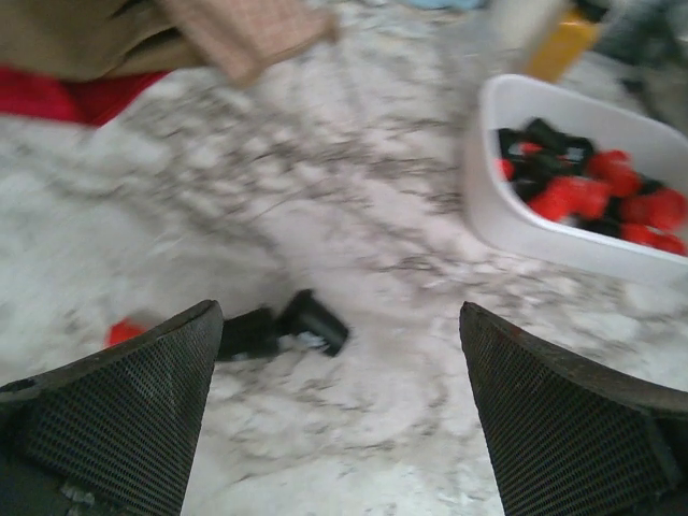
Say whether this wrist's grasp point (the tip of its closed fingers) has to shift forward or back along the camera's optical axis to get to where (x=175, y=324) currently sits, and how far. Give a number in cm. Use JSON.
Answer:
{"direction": "back", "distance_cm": 3.4}

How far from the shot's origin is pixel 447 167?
391 mm

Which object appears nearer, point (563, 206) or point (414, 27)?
point (563, 206)

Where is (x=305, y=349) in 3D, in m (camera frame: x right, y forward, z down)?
(-0.025, 0.280, 0.060)

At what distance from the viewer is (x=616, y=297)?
38.1 centimetres

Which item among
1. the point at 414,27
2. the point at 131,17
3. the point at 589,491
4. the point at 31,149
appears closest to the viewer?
the point at 589,491

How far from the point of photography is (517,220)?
0.312 meters

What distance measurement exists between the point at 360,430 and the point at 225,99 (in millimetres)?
280

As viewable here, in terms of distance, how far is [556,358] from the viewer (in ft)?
0.307

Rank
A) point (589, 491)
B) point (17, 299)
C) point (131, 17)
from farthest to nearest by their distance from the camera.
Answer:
1. point (131, 17)
2. point (17, 299)
3. point (589, 491)

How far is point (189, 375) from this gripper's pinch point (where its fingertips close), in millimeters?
51

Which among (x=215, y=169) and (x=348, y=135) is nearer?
(x=215, y=169)

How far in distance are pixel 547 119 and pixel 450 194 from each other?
0.435 ft

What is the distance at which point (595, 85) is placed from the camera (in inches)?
20.87

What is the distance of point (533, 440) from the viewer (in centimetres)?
9.3

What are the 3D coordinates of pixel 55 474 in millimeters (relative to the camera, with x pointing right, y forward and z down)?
(-45, 65, 34)

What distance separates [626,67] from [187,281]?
636 mm

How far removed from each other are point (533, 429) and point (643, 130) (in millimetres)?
439

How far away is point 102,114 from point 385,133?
0.759ft

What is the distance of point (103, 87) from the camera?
31.6 cm

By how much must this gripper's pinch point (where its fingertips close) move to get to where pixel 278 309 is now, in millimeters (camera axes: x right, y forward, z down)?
(-38, 137, 16)

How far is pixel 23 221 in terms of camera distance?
0.866ft

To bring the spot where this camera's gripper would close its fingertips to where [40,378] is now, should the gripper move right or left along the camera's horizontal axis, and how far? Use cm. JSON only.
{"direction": "left", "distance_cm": 5.2}

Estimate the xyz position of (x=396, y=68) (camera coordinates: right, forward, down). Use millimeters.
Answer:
(54, 433, -198)

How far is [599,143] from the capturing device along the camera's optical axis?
428mm

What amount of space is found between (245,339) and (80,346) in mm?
97
